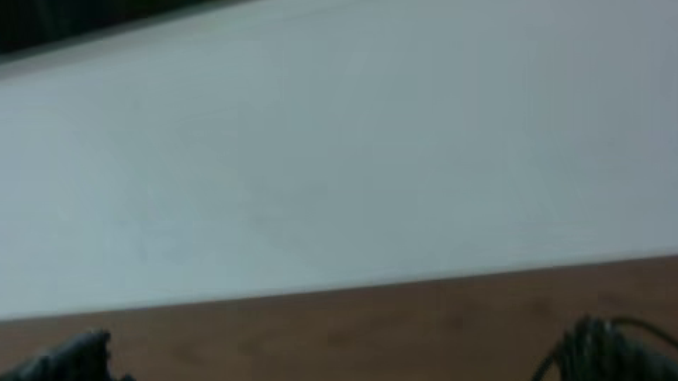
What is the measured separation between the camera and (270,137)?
1.815ft

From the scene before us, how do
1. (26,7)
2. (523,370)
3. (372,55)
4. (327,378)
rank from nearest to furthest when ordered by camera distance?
(523,370) < (327,378) < (372,55) < (26,7)

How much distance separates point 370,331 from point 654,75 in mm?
410

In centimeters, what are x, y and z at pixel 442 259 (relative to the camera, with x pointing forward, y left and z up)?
(59.2, -13.3, -8.9)

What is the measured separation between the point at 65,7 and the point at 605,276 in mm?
719

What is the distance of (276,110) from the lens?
54.1cm

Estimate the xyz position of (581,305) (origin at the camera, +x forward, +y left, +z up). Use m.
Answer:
(0.493, -0.260, -0.124)

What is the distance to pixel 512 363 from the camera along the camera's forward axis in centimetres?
44.0

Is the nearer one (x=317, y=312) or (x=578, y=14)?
(x=578, y=14)

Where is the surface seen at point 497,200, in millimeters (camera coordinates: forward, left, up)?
(556, -190, -12)

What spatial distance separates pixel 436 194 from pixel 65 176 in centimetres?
49.1

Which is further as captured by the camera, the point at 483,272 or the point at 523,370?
the point at 483,272

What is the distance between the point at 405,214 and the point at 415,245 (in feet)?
0.149

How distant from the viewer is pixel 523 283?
549mm

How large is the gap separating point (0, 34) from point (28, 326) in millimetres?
442

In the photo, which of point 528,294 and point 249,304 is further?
point 249,304

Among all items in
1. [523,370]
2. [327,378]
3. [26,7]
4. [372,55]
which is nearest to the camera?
[523,370]

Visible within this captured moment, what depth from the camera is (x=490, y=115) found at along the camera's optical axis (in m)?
0.521

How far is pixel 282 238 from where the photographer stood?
60.2 centimetres

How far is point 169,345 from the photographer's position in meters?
0.578

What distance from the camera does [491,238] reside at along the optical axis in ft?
1.884

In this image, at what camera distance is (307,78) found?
20.68 inches

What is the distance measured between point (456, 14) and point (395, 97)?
0.105m
